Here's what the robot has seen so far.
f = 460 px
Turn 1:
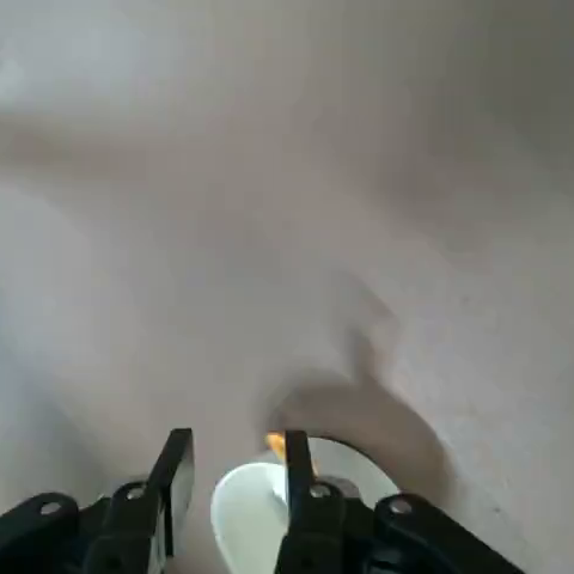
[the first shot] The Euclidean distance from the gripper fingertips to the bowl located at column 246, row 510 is 147 millimetres.
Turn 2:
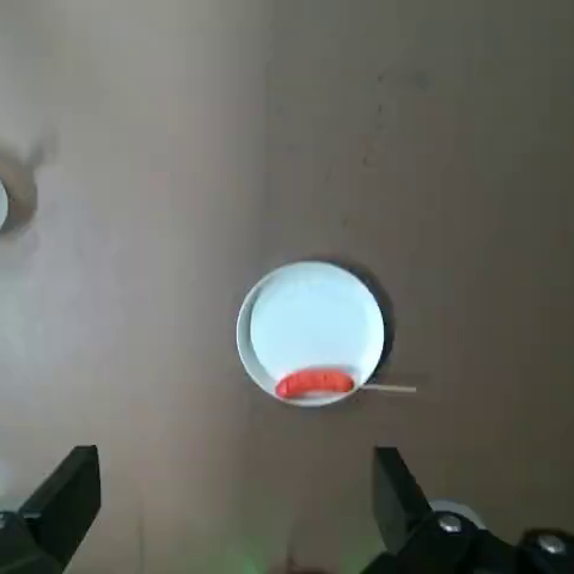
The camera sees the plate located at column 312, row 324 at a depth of 591 millimetres.
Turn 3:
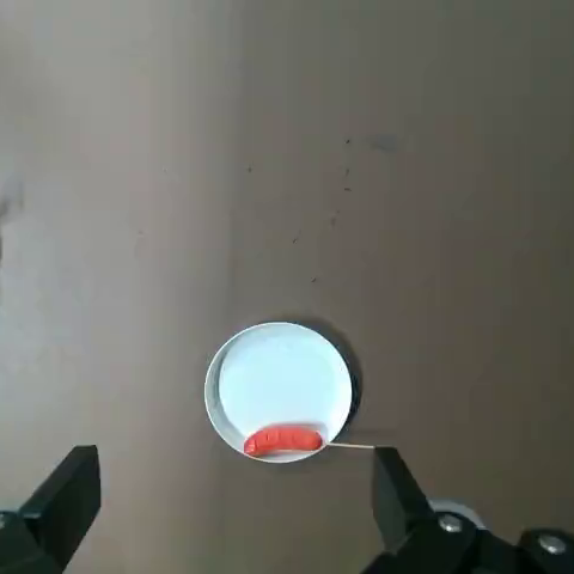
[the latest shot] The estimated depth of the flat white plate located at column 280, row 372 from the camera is 588 millimetres.
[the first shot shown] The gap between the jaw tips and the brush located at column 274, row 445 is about 96 millimetres.
